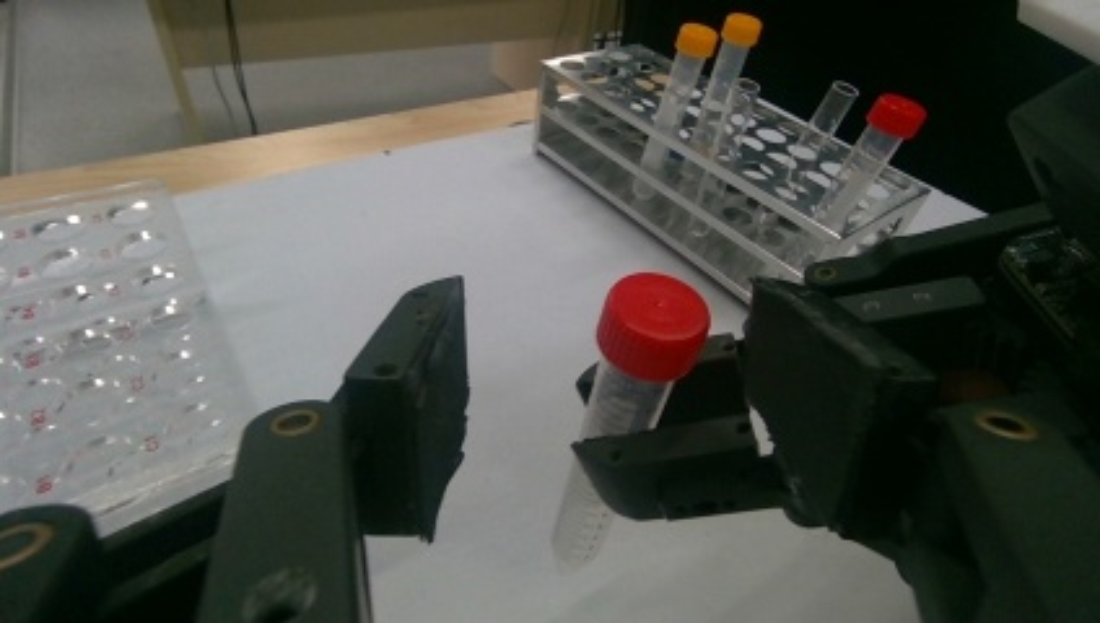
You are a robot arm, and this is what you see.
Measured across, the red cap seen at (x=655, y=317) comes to 1.9 centimetres.
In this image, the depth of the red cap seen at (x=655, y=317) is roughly 10.5 centimetres.
